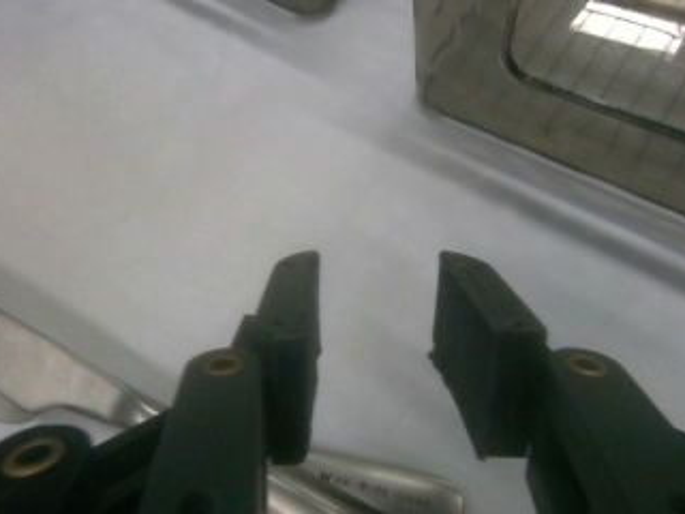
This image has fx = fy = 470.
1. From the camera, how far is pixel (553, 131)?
14.8 cm
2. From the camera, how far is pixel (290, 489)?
12.6 cm
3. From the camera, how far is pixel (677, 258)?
14.0 cm
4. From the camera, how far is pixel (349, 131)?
17.8 cm
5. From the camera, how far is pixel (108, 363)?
15.5 cm
